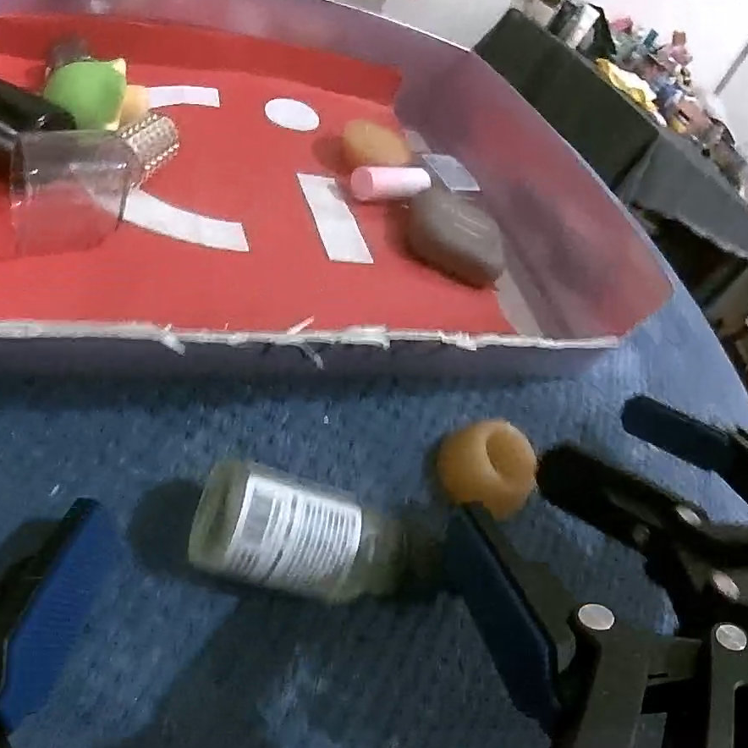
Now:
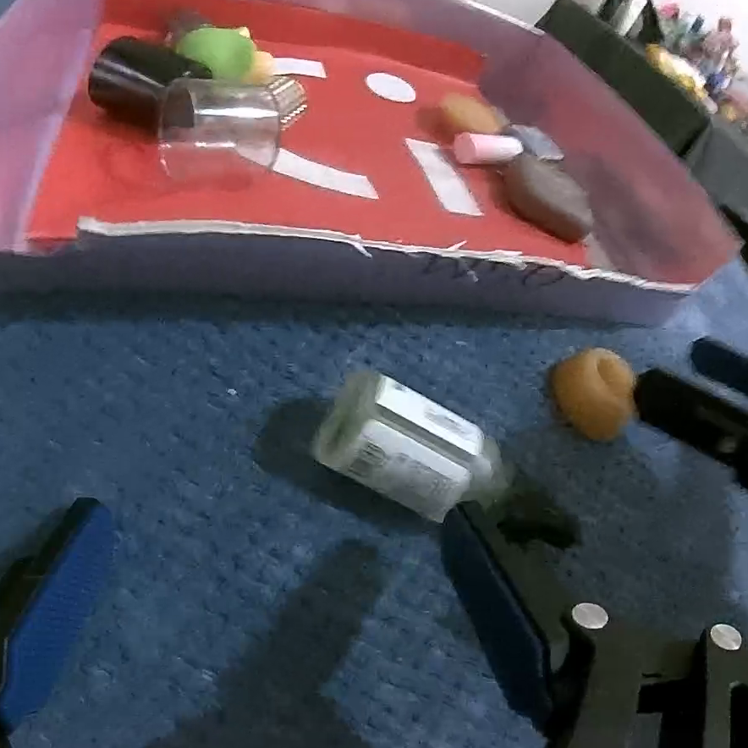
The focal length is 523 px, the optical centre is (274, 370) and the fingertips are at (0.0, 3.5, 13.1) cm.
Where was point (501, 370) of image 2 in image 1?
[370, 449]
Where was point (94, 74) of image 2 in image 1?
out of view
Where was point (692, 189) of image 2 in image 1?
[626, 221]
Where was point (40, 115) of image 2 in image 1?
out of view
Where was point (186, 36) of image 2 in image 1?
[57, 73]
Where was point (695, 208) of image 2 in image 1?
[629, 241]
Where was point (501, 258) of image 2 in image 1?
[357, 338]
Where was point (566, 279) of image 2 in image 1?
[449, 349]
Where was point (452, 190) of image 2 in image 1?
[341, 233]
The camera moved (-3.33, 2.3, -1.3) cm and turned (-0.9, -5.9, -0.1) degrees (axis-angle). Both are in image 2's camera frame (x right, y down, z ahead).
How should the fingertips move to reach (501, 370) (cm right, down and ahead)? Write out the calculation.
Same point in image 1: (370, 449)
Lens distortion: too large to triangulate
Depth by eye ~ 17.6 cm
Right of the camera ~ 8.2 cm
Down from the camera ~ 0.0 cm
From the fingertips = (right, down, depth) - fingertips = (8.2, 0.0, 17.6) - (0.0, 3.5, 13.1) = (8.2, -3.5, 4.5) cm
Between the fingers? no
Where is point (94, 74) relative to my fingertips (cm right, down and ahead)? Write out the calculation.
Same point in image 1: out of view, so can't triangulate
Depth by eye ~ 18.3 cm
Right of the camera ~ -7.5 cm
Down from the camera ~ -12.3 cm
From the fingertips = (right, down, depth) - fingertips = (-7.5, -12.3, 18.3) - (0.0, 3.5, 13.1) = (-7.5, -15.8, 5.2) cm
Between the fingers? no
